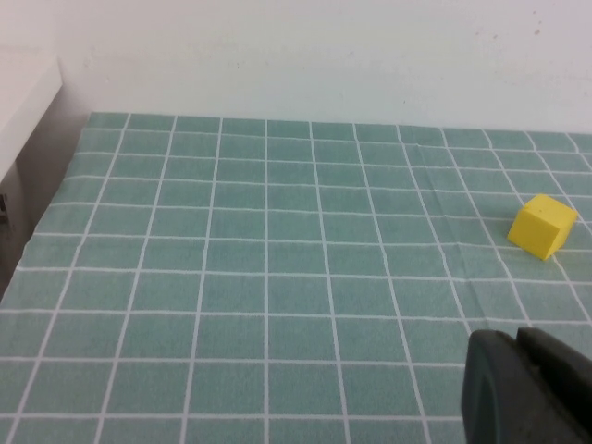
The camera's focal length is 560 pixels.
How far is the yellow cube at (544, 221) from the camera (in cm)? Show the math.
Physical span ≈ 4.8 cm
Opposite edges: (529, 251), (555, 200)
Span in pixels = sqrt((555 - 529)^2 + (251 - 200)^2) = 57 px
Depth = focal length * physical span / span in pixels = 560 * 4.8 / 57 = 47.2 cm
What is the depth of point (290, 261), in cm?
44.8
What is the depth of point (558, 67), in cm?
61.8
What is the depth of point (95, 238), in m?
0.450
